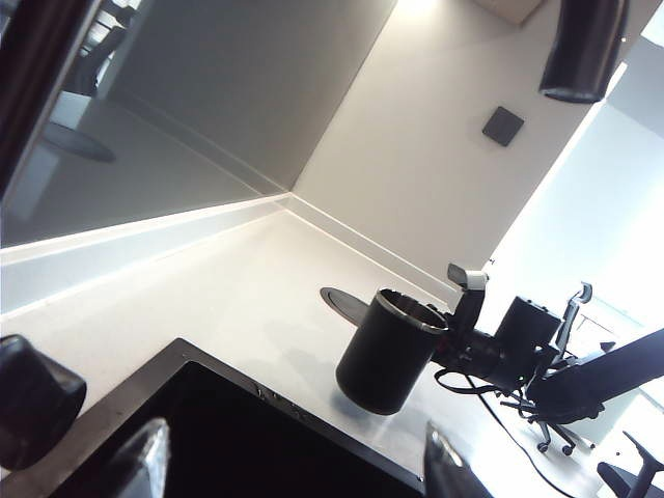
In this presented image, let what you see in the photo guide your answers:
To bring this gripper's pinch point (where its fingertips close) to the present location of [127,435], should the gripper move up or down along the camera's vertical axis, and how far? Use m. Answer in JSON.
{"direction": "down", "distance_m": 0.094}

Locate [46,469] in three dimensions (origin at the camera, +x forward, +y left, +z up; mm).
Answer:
(263, 165, -123)

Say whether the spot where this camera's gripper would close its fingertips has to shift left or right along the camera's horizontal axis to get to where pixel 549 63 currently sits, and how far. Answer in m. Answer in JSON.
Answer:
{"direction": "right", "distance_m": 0.088}

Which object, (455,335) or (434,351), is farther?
(455,335)

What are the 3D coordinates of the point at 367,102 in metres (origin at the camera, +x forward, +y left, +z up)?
(1.344, -0.077, 0.423)

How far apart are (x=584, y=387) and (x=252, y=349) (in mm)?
379

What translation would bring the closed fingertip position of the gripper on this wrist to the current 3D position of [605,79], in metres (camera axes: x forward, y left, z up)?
(0.077, -0.105, 0.100)

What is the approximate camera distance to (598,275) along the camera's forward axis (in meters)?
3.530

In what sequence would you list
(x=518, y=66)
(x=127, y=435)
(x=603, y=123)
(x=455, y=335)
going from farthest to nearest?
(x=603, y=123), (x=518, y=66), (x=455, y=335), (x=127, y=435)

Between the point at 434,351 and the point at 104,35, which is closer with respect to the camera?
the point at 104,35

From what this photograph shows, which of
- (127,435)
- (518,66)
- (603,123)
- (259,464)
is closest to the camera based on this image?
(127,435)

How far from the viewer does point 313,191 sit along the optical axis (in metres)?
1.398

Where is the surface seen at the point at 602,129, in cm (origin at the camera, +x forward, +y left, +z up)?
(341.4, -188.5, 87.4)

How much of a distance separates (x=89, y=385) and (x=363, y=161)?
1111mm

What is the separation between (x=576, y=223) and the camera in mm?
3504

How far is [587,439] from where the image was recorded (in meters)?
3.023

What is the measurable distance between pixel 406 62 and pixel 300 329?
942 mm

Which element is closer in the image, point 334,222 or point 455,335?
point 455,335

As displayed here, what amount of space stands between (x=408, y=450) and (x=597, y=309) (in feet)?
11.726

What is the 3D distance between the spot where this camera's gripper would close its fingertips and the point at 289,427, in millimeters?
373

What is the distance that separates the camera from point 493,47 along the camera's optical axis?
1.281m

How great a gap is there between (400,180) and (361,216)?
15.6cm

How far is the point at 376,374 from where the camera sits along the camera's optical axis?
49.5 centimetres

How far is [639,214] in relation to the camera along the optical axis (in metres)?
3.453

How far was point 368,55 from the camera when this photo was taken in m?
1.323

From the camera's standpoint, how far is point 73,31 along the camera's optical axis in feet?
0.610

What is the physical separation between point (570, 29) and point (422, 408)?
0.548 metres
